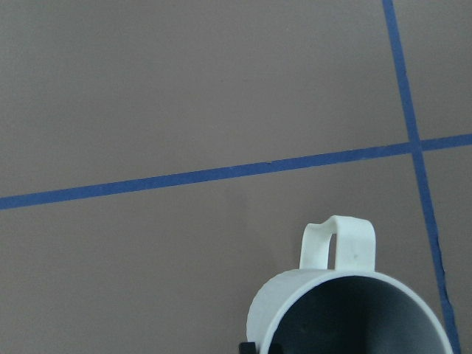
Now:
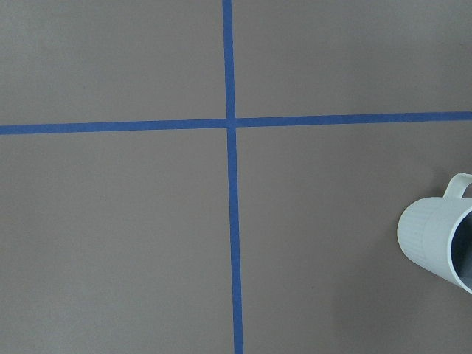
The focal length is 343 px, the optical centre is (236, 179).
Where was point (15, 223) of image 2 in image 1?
out of view
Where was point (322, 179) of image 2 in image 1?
[81, 271]
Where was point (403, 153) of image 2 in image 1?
[185, 225]
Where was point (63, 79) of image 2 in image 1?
out of view
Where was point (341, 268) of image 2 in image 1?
out of view
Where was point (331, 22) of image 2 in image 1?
[79, 70]
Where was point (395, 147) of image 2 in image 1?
[174, 218]
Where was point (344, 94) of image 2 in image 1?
[101, 157]
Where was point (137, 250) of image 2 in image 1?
out of view
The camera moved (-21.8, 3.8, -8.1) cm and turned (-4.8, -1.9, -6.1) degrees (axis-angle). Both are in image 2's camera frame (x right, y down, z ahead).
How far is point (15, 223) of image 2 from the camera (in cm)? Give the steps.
Match in image 1: out of view, so can't triangulate
Depth by eye ≈ 36.8 cm
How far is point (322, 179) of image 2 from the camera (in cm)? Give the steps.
Match in image 1: (81, 271)
Lens distortion: small
With the camera's turn undone = (81, 271) rotated by (4.8, 1.9, 6.1) degrees = (90, 224)
Shift in x = 90 − 322 = -232 px
Pixels from centre = 90 − 236 = -146 px
Depth = (focal length × move right − pixels from centre × move ahead) / shift = (343 × (-21.8) − (-146) × (-8.1)) / (-232) = (-7477.4 − 1182.6) / (-232) = -8660 / (-232) = 37.3 cm
